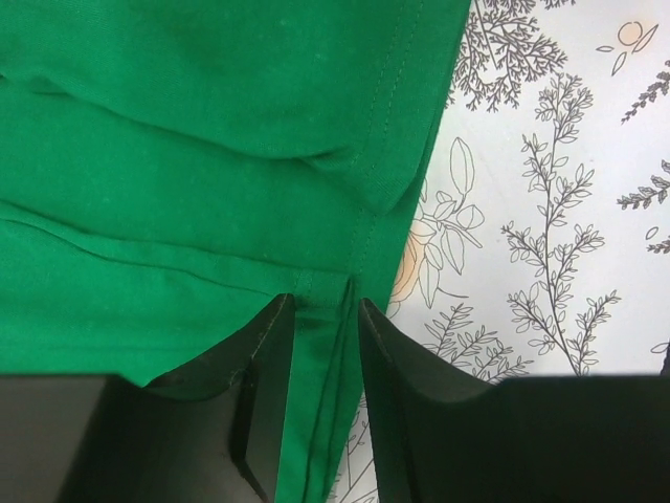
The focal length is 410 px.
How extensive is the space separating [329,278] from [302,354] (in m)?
0.034

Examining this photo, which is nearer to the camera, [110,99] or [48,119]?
[110,99]

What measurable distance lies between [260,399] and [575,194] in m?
0.131

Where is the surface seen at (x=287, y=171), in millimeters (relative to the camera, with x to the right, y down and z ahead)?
(-15, -32, 158)

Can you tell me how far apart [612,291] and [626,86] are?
72mm

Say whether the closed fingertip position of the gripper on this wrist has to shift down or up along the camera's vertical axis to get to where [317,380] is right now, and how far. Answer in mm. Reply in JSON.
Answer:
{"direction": "down", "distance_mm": 32}

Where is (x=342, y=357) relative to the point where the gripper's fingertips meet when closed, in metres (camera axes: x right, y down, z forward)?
(0.008, 0.023, 0.014)

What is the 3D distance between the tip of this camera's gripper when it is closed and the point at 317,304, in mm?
5

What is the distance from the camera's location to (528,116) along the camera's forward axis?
0.473ft

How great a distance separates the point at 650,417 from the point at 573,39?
5.86 inches

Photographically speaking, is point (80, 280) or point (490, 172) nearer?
point (490, 172)

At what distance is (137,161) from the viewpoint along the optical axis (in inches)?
6.54

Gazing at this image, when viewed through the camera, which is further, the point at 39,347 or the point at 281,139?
the point at 39,347

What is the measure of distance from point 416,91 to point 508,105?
0.033m

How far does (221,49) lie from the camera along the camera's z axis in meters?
0.145

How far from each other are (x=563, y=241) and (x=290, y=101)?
110 millimetres

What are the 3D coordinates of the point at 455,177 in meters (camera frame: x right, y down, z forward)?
(0.048, -0.029, 0.151)

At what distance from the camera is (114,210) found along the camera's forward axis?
17.0 centimetres

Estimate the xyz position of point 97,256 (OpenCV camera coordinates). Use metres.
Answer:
(-0.093, 0.000, 0.166)

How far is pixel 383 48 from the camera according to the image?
142mm

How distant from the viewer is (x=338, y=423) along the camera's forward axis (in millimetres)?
170

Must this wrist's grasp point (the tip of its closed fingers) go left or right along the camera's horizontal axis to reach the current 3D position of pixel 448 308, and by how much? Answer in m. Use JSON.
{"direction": "right", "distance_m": 0.048}

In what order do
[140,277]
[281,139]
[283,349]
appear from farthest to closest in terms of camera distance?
[140,277] → [281,139] → [283,349]

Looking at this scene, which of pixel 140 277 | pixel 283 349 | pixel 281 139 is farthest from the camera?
pixel 140 277

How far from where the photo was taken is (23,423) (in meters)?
0.032

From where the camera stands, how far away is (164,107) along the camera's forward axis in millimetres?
142

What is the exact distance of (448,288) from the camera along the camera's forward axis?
0.157 m
